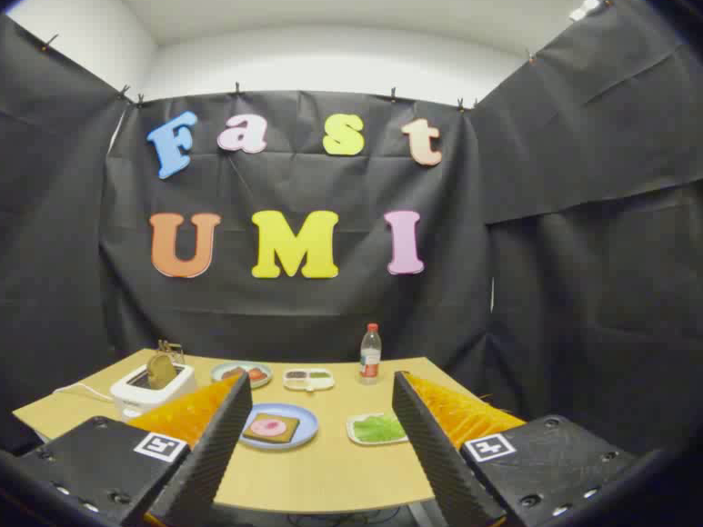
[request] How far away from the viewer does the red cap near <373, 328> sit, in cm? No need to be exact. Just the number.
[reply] 85
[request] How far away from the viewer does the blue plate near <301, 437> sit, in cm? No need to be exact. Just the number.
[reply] 49
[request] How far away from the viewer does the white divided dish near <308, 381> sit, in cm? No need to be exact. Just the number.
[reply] 84
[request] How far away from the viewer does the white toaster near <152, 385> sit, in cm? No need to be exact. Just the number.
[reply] 38
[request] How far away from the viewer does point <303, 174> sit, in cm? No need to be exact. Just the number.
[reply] 118
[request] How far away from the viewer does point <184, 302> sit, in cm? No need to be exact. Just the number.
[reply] 105
